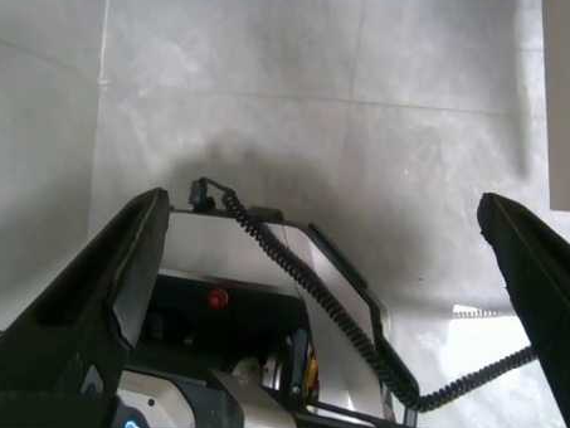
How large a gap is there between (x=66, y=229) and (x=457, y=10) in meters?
0.891

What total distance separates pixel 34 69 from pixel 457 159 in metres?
0.788

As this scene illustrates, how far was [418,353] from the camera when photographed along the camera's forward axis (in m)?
0.793

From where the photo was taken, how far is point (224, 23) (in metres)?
0.845

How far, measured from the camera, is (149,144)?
35.99 inches

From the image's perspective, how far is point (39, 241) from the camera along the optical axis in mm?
845

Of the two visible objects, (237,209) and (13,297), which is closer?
(237,209)

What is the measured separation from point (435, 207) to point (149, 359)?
55.6cm

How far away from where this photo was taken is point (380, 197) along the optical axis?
78.4cm

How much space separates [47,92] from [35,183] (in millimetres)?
175

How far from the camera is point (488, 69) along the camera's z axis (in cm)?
71.6

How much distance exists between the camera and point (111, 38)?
0.910 meters

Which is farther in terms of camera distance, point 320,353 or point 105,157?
point 105,157

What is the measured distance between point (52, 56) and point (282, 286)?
0.630m

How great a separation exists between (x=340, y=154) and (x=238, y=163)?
212 mm

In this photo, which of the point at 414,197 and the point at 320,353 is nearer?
the point at 320,353

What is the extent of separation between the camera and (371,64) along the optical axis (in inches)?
30.36

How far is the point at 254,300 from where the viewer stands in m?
0.588

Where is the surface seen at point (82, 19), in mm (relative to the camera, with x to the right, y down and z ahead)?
(-409, -395, 843)

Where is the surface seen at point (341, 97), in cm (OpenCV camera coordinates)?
(11.0, -22.4, 79.1)

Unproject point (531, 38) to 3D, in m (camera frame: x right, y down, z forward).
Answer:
(0.425, -0.303, 0.694)
